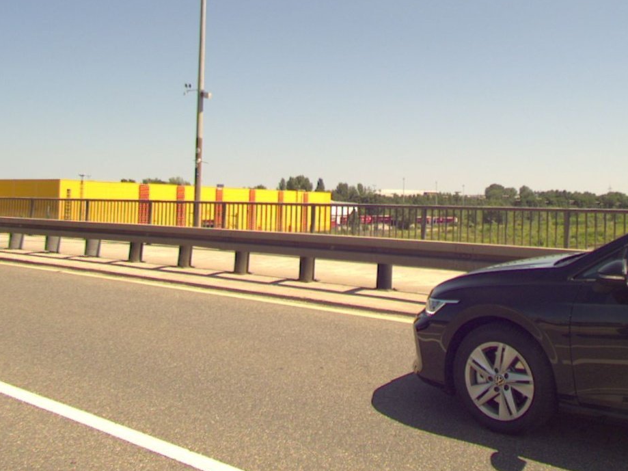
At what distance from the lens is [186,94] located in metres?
15.7

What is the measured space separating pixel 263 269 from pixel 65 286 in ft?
9.56

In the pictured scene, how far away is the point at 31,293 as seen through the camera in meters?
9.60

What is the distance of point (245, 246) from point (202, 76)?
6.88 metres

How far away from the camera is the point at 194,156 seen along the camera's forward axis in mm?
15398

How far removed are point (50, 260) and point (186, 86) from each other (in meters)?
4.97

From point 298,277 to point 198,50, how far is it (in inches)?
297

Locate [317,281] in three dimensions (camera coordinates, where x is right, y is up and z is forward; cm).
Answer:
(6, -61, 945)

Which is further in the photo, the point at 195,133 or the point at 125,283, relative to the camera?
the point at 195,133

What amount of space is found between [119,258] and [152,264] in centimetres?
119

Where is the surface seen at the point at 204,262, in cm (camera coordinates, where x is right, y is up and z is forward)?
(-191, -45, 1231)

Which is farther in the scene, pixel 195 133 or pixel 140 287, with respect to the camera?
pixel 195 133

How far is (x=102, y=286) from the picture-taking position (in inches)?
399

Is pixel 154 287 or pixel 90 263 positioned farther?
pixel 90 263

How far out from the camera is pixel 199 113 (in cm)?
1548

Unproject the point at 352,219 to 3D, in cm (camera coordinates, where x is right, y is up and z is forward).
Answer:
(70, 29, 1211)

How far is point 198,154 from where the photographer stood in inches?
613

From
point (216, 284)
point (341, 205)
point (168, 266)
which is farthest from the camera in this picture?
point (341, 205)

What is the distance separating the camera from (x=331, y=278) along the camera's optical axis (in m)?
9.82

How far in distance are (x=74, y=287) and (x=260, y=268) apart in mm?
2839

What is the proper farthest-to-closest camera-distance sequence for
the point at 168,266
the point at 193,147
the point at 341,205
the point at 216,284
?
1. the point at 193,147
2. the point at 341,205
3. the point at 168,266
4. the point at 216,284

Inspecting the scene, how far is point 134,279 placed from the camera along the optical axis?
1065 centimetres

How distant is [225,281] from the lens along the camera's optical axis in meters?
9.89
